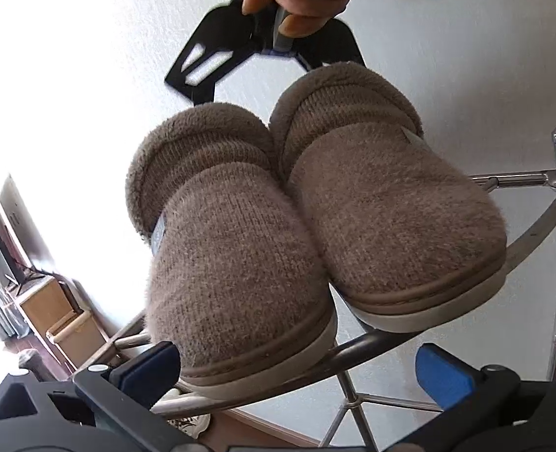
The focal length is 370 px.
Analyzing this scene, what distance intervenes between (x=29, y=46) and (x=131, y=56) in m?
0.80

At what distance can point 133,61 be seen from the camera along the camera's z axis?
826 mm

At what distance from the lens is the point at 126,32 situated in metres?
0.79

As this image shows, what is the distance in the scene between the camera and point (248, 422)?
4.218 ft

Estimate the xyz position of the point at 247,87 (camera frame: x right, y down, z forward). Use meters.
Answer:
(-0.058, -0.253, 0.628)

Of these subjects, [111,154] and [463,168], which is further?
[111,154]

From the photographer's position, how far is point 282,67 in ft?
1.85

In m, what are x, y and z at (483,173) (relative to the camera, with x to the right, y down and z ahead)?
(0.281, -0.078, 0.441)

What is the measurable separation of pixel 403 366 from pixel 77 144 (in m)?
1.30

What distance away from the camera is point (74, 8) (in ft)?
2.83

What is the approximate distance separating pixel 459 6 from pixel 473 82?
0.10 metres

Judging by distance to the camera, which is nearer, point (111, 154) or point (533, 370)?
point (533, 370)

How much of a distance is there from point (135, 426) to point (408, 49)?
0.50m

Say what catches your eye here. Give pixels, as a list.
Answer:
- chrome corner rack [540,229]
- pale sneaker [190,423]
- bin [68,332]

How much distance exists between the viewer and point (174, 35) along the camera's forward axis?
70.8 cm

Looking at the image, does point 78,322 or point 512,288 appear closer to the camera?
point 512,288

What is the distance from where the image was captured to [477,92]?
0.39 m

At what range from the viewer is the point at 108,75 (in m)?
0.91
